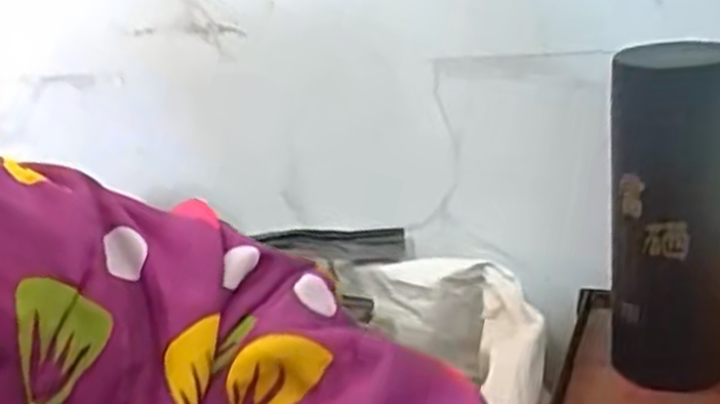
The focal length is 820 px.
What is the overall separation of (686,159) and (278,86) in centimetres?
26.3

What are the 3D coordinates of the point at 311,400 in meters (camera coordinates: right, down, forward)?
(-0.013, 0.055, 0.226)

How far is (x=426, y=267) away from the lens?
55.0 centimetres

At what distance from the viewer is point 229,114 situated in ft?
2.039

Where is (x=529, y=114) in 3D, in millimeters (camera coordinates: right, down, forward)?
(115, -59, 556)

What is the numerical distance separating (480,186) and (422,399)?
0.408m

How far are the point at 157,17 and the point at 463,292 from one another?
0.968 feet

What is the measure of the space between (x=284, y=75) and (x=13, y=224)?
1.108 ft

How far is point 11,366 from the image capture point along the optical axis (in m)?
0.199

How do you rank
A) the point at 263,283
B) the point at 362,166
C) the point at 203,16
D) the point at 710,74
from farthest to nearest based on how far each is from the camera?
the point at 362,166 > the point at 203,16 > the point at 710,74 > the point at 263,283

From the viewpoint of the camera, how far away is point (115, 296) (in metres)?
0.234

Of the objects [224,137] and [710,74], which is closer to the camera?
[710,74]

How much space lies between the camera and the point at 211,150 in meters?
0.663

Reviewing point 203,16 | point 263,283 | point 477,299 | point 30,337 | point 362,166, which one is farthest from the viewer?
point 362,166

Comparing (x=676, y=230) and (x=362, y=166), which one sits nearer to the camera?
(x=676, y=230)

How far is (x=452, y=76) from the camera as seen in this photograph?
0.559 metres

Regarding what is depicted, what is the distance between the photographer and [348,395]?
0.729 ft

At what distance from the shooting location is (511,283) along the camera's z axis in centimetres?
51.8

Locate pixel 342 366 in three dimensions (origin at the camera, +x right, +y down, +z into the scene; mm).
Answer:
(-5, 46, 229)

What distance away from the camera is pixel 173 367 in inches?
8.98

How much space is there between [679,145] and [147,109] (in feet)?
1.364

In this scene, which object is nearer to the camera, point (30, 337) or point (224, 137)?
point (30, 337)

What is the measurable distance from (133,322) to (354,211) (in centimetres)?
48.7
